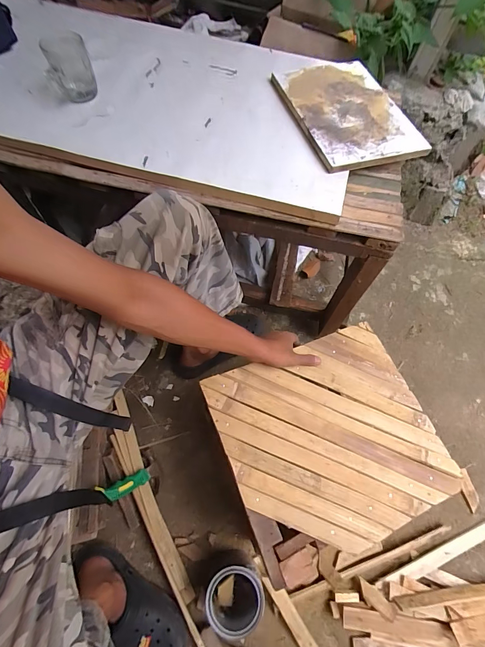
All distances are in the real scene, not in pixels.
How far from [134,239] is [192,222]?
8.8 cm

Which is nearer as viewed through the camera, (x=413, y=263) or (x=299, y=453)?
(x=299, y=453)

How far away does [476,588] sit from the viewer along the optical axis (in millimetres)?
705

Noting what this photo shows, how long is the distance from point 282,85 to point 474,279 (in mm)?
960

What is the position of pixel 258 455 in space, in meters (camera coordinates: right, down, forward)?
(0.027, 0.226, 0.552)

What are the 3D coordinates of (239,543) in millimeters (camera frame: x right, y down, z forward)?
(-8, 510, 745)

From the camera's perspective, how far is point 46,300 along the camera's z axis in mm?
473

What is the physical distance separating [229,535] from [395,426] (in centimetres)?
46.4

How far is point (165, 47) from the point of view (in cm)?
71.3

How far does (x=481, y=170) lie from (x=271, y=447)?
154.0cm

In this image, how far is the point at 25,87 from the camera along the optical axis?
63.9 cm

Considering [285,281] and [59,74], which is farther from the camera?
[285,281]

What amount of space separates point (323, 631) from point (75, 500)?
0.620m

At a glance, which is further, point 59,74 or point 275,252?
point 275,252

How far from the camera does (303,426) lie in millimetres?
579

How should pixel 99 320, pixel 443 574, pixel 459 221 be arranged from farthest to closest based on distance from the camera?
pixel 459 221, pixel 443 574, pixel 99 320

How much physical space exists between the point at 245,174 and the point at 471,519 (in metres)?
0.965

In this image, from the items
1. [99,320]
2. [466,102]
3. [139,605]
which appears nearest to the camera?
[99,320]

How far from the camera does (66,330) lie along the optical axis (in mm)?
469

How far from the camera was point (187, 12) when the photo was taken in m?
1.033

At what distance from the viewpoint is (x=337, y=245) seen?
1.986ft

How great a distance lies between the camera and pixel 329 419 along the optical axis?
1.937 ft

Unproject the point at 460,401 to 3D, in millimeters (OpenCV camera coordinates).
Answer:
(644, 230, 948)
